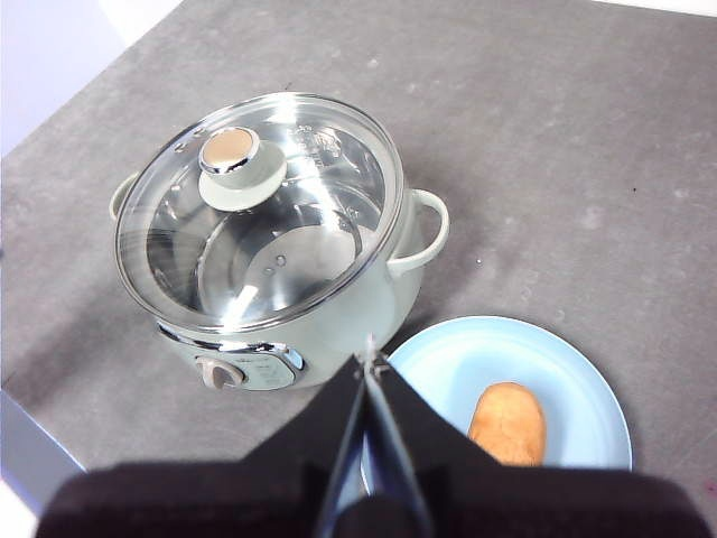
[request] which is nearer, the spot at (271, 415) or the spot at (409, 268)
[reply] spot at (409, 268)
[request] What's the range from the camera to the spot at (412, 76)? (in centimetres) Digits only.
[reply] 65.8
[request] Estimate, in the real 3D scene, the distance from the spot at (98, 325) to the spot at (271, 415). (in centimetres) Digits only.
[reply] 23.1
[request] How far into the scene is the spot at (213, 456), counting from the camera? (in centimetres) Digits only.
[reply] 44.1
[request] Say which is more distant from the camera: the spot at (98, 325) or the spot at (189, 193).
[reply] spot at (98, 325)
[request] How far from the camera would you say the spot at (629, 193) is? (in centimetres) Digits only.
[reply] 49.9
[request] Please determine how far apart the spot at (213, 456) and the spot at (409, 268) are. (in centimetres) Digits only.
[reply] 24.1
